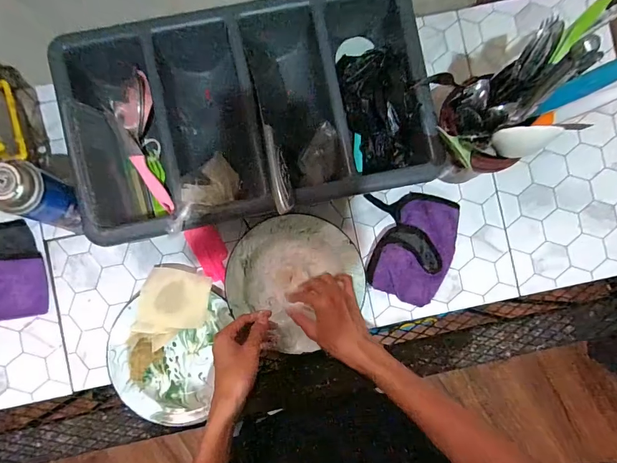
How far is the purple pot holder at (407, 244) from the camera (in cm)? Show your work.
Edges: (413, 192), (413, 306)
Physical span ~ 18.3 cm
Span in pixels = 306 - 192 = 114 px
Focal length ~ 370 px
Distance = focal length * physical span / span in pixels = 370 * 18.3 / 114 = 59.4 cm
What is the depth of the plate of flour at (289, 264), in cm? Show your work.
Edges: (225, 284), (366, 284)
Physical span ~ 22.3 cm
Span in pixels = 366 - 225 = 141 px
Distance = focal length * physical span / span in pixels = 370 * 22.3 / 141 = 58.5 cm
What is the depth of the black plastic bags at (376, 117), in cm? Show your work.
Edges: (369, 49), (394, 169)
Physical span ~ 18.4 cm
Span in pixels = sqrt((394 - 369)**2 + (169 - 49)**2) = 123 px
Distance = focal length * physical span / span in pixels = 370 * 18.4 / 123 = 55.3 cm
